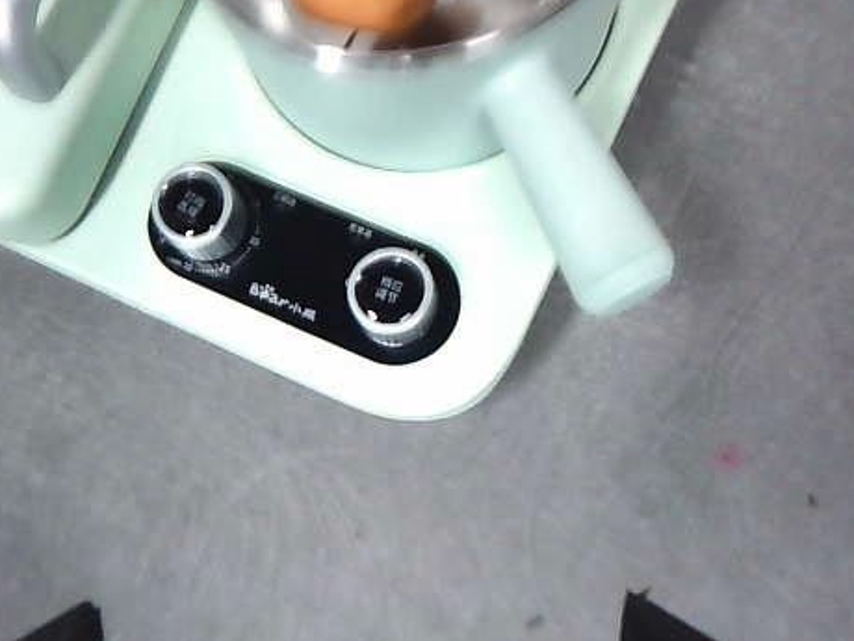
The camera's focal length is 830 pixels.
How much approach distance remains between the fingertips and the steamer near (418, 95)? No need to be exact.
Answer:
19 centimeters
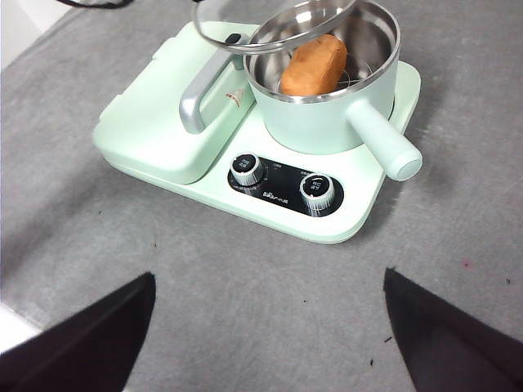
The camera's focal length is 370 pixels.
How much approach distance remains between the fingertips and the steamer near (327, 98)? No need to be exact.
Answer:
24 centimeters
